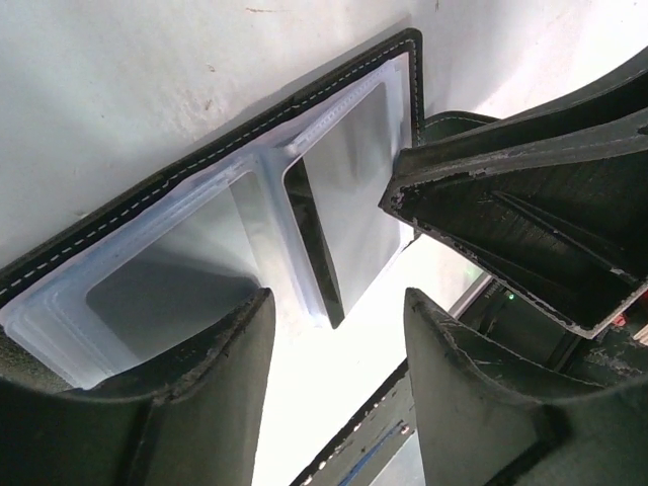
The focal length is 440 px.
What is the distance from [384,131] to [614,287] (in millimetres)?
90

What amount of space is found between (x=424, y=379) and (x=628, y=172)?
84mm

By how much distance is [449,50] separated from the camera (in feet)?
0.557

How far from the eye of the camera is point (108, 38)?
0.296 feet

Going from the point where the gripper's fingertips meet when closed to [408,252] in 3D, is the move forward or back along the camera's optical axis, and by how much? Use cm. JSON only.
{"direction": "forward", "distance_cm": 8.1}

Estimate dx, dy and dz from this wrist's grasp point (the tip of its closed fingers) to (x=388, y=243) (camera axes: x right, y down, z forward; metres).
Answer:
(0.025, -0.018, 0.046)

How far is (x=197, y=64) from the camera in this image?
0.345ft

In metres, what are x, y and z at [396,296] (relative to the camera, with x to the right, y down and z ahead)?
(0.041, 0.030, 0.246)

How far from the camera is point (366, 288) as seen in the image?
196 mm

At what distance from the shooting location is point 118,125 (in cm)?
10.0

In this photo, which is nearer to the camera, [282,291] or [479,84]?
[282,291]

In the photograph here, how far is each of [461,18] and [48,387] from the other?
7.19 inches

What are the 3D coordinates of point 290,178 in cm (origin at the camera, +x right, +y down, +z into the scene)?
(-1.0, -1.9, 13.0)

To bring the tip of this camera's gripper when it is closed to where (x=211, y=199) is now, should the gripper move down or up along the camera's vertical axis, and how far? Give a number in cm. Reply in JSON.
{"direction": "up", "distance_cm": 3.0}

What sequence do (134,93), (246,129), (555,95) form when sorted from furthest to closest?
(555,95), (246,129), (134,93)

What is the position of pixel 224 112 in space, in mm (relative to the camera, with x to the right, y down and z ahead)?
(-26, -34, 116)

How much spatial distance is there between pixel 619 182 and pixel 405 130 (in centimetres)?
7.4

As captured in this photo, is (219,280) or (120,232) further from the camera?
(219,280)

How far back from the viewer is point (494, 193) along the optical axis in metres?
0.138

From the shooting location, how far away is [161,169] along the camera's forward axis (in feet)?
0.367

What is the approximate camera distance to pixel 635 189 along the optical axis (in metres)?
0.122

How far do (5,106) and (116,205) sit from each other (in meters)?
0.030

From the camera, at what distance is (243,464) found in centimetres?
10.1

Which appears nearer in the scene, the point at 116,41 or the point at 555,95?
the point at 116,41

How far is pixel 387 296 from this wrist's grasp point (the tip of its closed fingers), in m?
0.094

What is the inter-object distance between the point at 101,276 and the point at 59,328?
0.048 ft

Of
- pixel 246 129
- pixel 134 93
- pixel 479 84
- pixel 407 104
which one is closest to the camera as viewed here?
pixel 134 93
